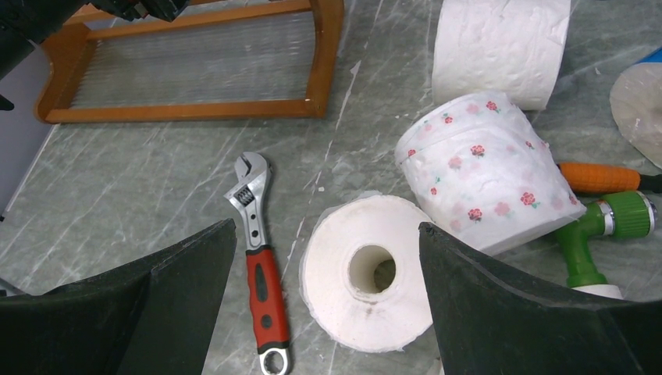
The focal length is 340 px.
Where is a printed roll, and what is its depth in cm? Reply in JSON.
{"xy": [488, 183], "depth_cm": 24.3}
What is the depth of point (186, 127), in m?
0.49
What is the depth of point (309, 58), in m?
0.46
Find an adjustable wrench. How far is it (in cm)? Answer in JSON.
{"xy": [244, 195], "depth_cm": 40.7}
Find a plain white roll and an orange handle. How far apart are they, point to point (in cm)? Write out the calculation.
Plain white roll: pixel (500, 43), depth ~ 28.4 cm
Orange handle: pixel (599, 179), depth ~ 29.3 cm
Offset across the image ~ 14.6 cm
Depth offset = 29.3 - 28.4 = 0.9 cm
Distance = sqrt(offset across the image**2 + depth offset**2) = sqrt(14.6**2 + 0.9**2) = 14.6 cm
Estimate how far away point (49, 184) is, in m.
0.54
